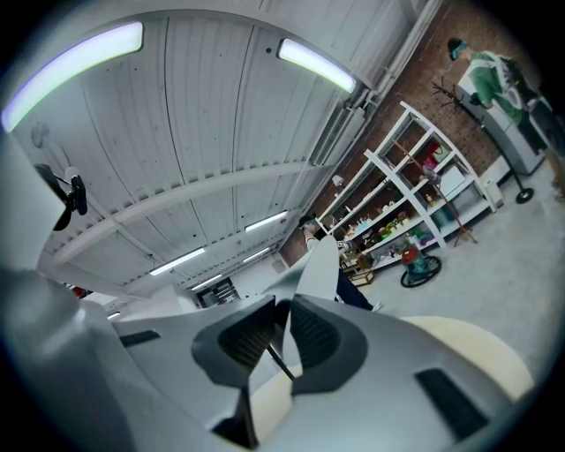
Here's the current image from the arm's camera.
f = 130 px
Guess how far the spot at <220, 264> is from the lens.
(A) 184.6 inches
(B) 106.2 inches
A
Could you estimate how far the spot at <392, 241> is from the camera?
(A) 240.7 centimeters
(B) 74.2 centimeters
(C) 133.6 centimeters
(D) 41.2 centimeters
A
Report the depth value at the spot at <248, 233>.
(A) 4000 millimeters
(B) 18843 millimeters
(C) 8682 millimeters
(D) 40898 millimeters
A
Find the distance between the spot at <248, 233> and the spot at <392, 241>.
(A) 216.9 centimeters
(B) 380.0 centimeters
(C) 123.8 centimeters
B
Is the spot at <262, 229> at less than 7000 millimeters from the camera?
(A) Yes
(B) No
A
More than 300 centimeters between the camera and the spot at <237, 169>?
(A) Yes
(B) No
B
